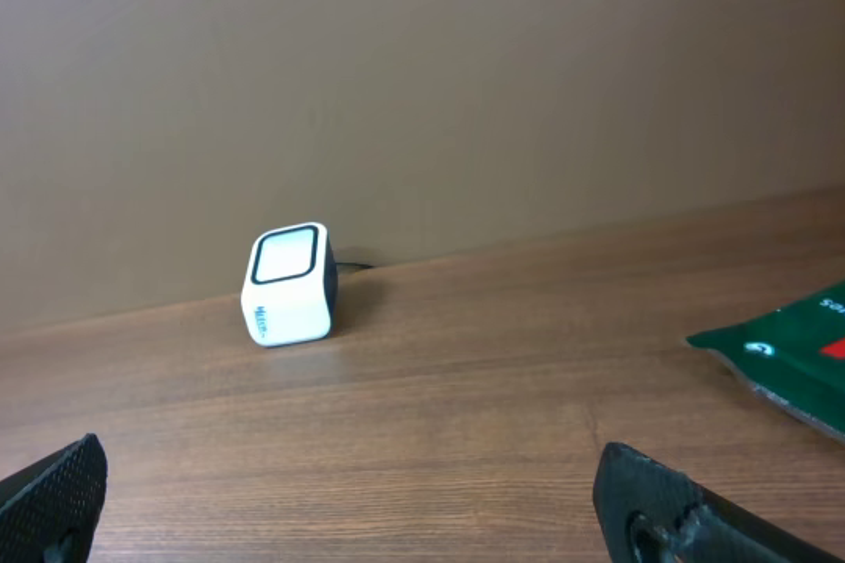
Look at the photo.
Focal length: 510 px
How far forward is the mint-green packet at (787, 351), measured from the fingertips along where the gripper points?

0.208 meters.

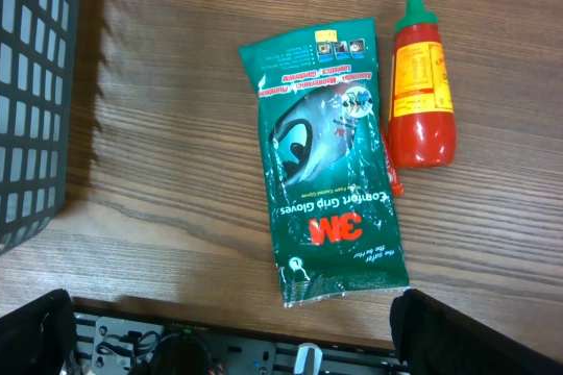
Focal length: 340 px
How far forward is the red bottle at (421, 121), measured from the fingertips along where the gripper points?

0.248 meters.

